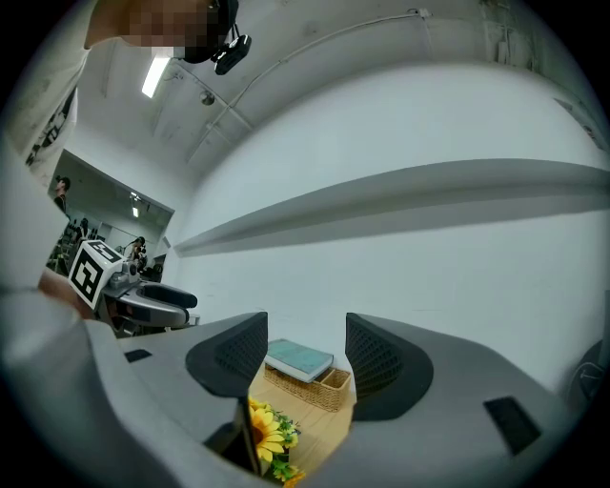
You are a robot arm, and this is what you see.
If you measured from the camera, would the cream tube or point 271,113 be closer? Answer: not found
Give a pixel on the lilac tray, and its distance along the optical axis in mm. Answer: not in frame
